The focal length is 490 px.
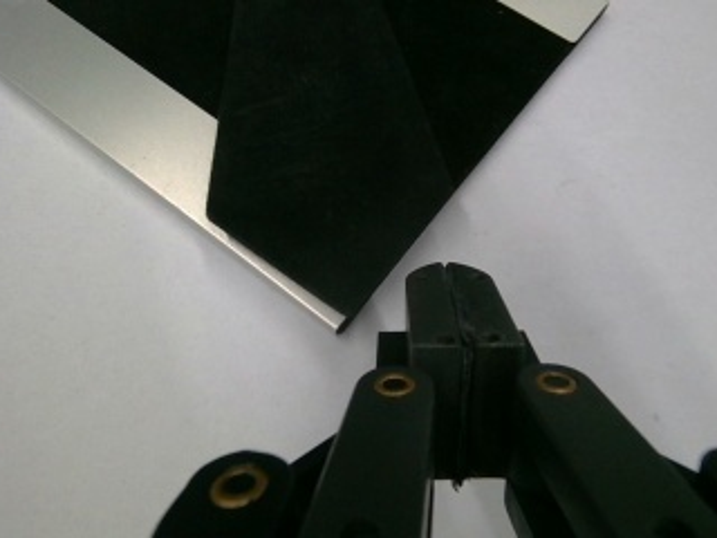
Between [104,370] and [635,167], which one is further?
[635,167]

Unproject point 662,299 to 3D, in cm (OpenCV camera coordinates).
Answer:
(8.9, 0.9, 13.5)

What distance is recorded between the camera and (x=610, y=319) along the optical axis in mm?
133

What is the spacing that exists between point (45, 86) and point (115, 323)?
83mm

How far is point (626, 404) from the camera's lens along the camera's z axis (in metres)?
0.124

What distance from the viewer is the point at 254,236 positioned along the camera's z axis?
0.139 meters

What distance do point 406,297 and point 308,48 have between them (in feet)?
0.349

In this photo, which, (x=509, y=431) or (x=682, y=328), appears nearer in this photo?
(x=509, y=431)

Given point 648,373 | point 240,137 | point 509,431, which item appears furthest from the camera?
point 240,137

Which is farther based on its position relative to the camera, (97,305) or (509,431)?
(97,305)

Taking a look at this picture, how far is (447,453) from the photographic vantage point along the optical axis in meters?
0.077

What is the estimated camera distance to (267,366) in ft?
0.423

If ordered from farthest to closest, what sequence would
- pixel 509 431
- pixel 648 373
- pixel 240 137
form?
pixel 240 137 → pixel 648 373 → pixel 509 431

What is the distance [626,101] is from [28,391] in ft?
0.647

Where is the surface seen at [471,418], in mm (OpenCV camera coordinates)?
(18, 24, 76)

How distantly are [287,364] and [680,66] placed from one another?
0.560 feet

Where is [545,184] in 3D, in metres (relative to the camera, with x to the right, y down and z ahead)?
(0.059, -0.026, 0.148)

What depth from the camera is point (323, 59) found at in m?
0.159

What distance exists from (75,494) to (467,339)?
0.101m

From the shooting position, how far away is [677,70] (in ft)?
0.540

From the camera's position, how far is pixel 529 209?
0.475 feet

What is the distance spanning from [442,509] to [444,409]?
5.3cm

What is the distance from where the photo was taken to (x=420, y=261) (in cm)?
13.9
